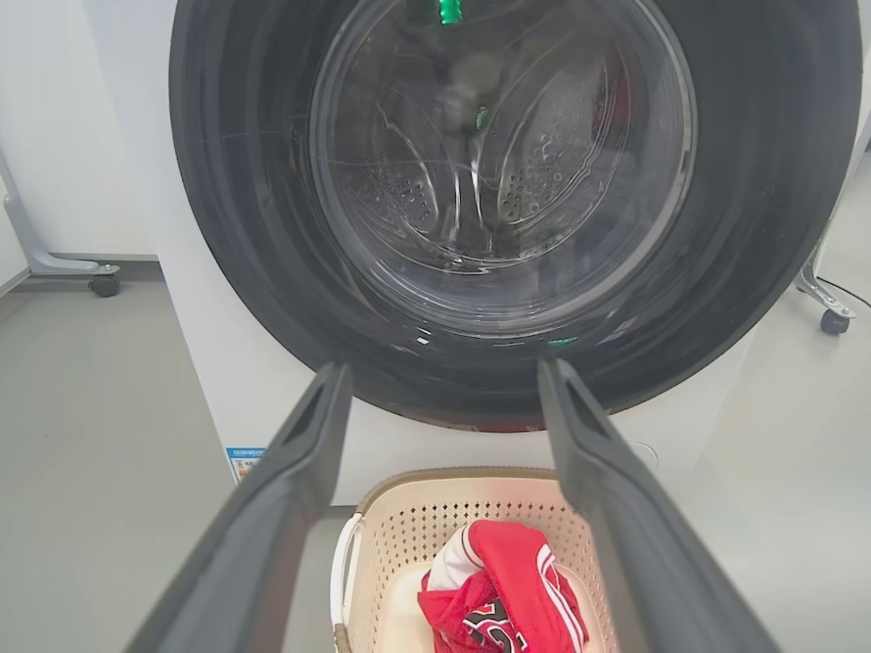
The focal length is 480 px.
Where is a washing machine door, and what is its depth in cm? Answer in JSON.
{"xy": [750, 144], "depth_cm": 30.8}
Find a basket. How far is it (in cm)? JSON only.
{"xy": [437, 521], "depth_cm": 49.3}
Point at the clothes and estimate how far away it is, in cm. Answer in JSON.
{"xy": [507, 584], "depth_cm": 38.6}
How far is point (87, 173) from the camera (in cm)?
91.0
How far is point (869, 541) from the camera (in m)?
0.566
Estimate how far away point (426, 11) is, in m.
0.323
